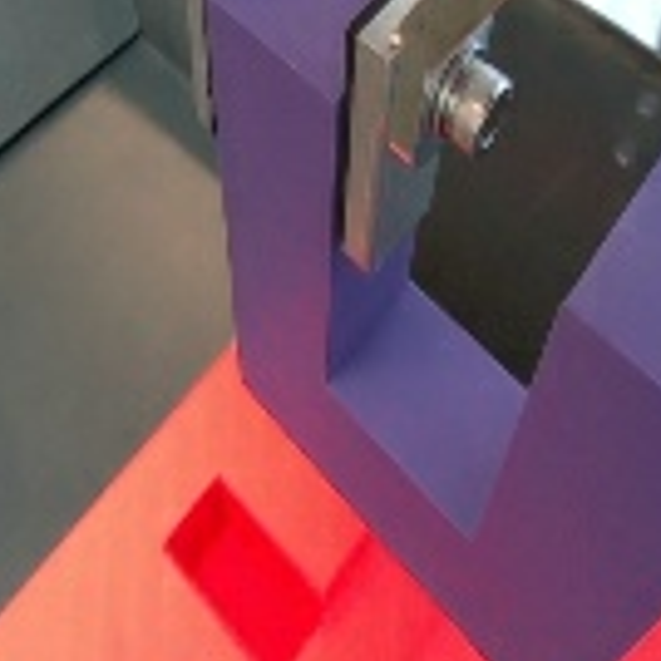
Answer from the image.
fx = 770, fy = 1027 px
Q: Which lies at the greater depth: pixel <214, 278> or pixel <397, 120>?
A: Pixel <214, 278>
Q: So which is further, pixel <643, 106> or pixel <471, 328>?
A: Pixel <471, 328>
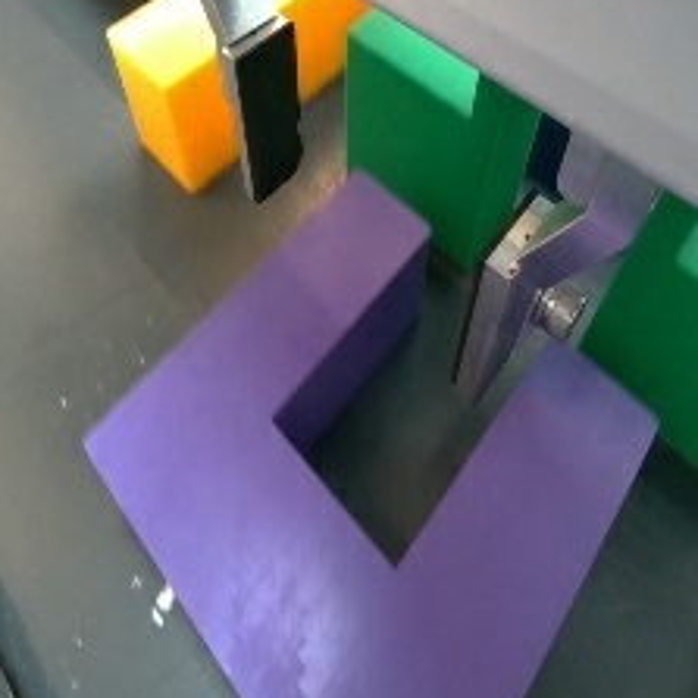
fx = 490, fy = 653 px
Q: Which lies at the greater depth: pixel <57, 205> or pixel <527, 655>?
A: Pixel <57, 205>
Q: So which is further, pixel <101, 561> or pixel <236, 280>?
A: Pixel <236, 280>
